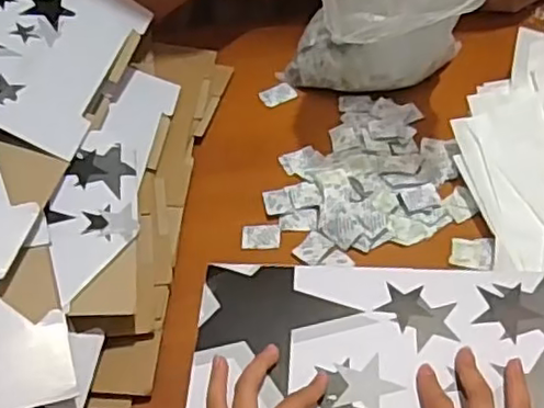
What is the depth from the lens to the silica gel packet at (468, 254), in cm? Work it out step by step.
Edges: (449, 254), (494, 254)
Actual span parallel to the image plane: about 4.5 cm
Span in the image = 494 - 449 = 45 px
Focal length: about 690 px
Distance = focal length * actual span / span in the image = 690 * 4.5 / 45 = 69.0 cm
